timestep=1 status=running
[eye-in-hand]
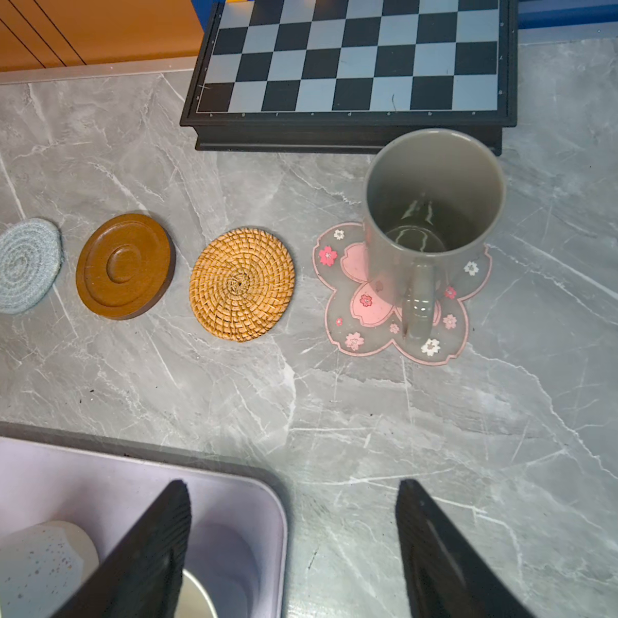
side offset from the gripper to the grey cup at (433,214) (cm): right by 12
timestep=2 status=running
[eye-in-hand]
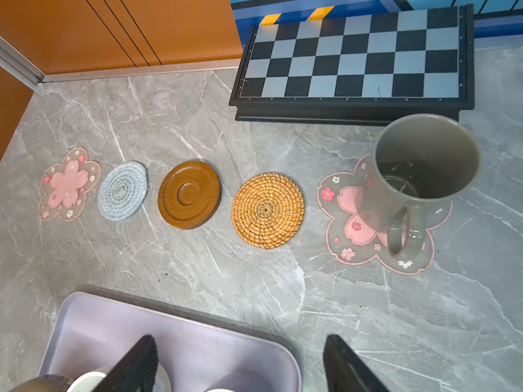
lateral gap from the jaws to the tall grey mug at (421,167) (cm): right by 20
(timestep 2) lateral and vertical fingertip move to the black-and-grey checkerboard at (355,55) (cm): right by 17, up by 11
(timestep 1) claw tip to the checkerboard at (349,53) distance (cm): 38
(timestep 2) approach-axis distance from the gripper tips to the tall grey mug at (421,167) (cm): 19
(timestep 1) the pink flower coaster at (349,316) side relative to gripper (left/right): right
